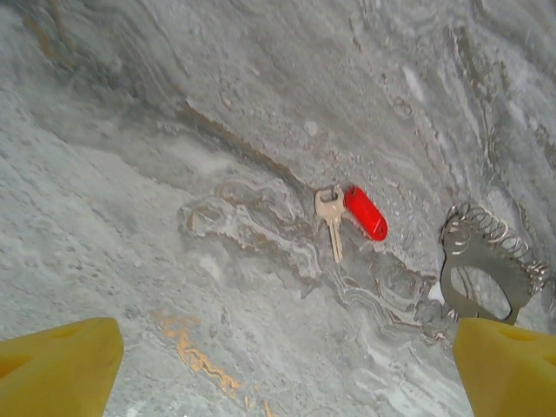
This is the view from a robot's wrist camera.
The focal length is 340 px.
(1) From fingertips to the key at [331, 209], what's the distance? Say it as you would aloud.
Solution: Sixteen centimetres.
